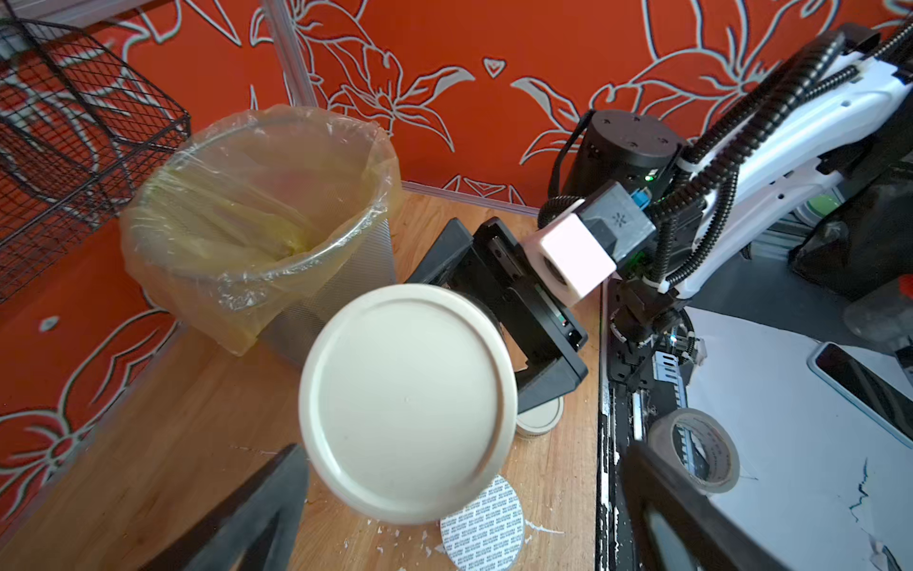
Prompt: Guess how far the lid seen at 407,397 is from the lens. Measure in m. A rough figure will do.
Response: 0.12m.

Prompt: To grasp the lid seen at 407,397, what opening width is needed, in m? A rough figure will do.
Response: 0.08m.

